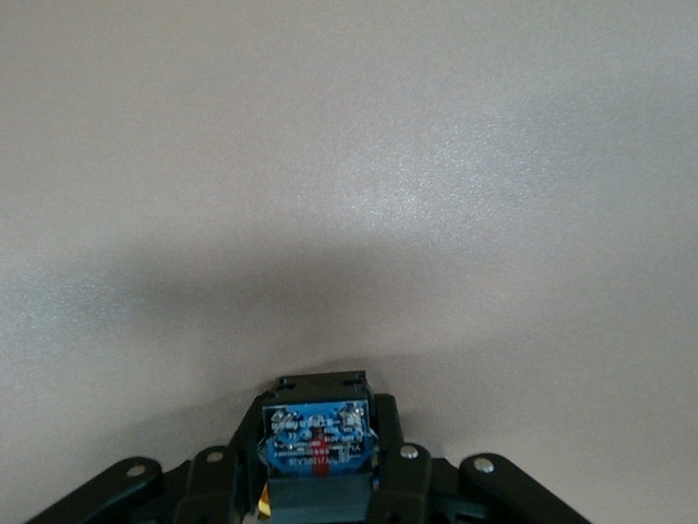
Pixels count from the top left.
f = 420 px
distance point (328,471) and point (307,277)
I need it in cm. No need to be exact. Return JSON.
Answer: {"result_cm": 6}
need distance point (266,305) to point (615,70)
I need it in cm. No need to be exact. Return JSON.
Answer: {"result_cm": 15}
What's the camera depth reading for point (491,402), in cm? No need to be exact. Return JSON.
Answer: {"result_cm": 16}
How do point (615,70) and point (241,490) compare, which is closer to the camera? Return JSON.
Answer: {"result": "point (241,490)"}
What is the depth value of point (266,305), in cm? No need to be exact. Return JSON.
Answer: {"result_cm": 15}
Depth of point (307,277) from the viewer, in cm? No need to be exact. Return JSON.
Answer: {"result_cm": 15}
